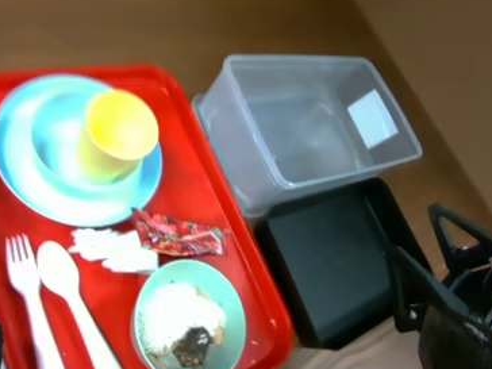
Which way is the bowl at [192, 272], left or right of the gripper jaws?
Options: left | right

left

What's the z-distance of the light blue plate at [39, 112] from the camera?
Options: 93 centimeters | 44 centimeters

44 centimeters

How far does the hand have to reach forward to get level with the bowl at [192, 272]?
Options: 30 centimeters | 10 centimeters | 17 centimeters

30 centimeters

How much farther forward along the tool axis is the white plastic utensil handle at [49, 356] than the fingertips?
Options: 5 centimeters | 10 centimeters | 2 centimeters | 20 centimeters

20 centimeters

Would the gripper have to move left or right to meet the white plastic utensil handle at [49, 356]?
Options: right | left

left

In the hand cam, gripper up or down to aim squarely at the white plastic utensil handle at [49, 356]?
Options: up | down

down

Which way is the light blue plate at [39, 112] from the gripper, left or right?
Options: left | right

left

